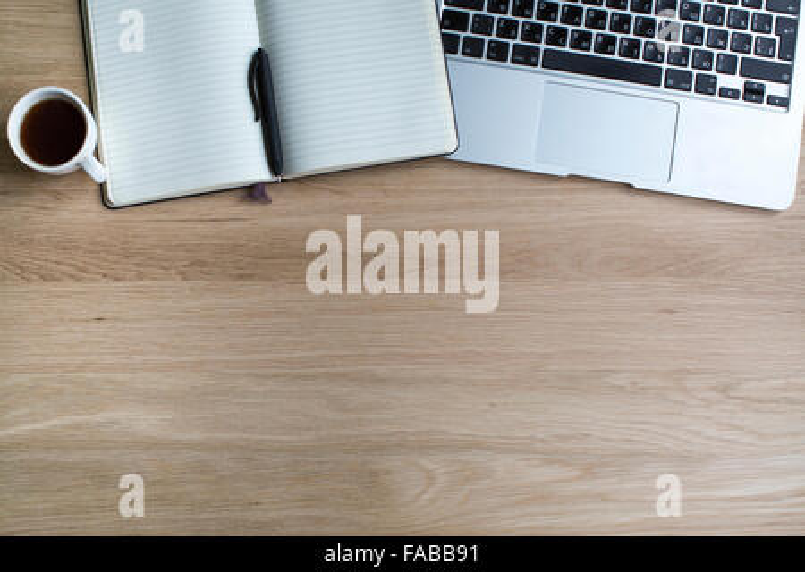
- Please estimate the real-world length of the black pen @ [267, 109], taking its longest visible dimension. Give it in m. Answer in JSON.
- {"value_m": 0.095}
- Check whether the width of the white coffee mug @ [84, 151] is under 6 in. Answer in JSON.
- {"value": true}
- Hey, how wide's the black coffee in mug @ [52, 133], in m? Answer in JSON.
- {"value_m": 0.050}
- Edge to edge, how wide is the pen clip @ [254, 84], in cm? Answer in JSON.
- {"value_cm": 0.5}
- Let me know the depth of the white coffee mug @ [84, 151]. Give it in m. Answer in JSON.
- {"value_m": 0.617}
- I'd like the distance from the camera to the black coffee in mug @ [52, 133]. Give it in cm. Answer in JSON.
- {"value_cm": 63.9}
